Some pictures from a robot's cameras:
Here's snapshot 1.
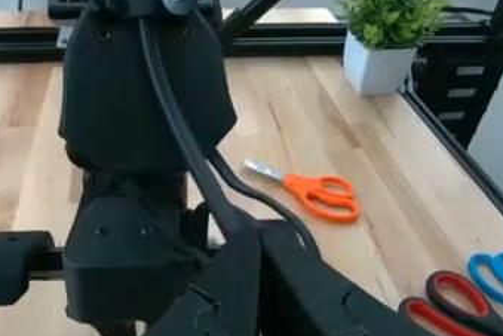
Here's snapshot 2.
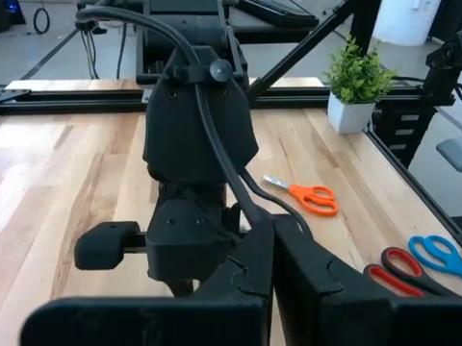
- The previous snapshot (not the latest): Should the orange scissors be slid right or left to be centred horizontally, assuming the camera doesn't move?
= left
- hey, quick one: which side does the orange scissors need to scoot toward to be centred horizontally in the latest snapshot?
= left
